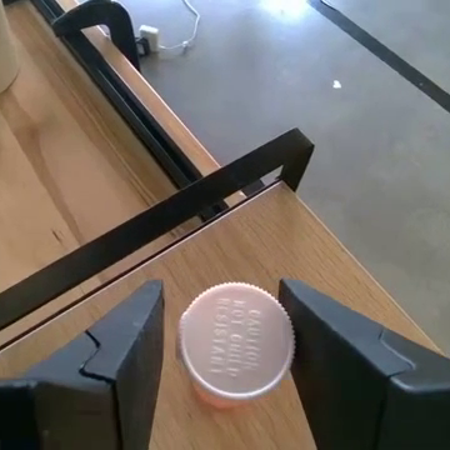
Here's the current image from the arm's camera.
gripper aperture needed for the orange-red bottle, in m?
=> 0.026
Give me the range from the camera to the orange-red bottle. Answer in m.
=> 0.088
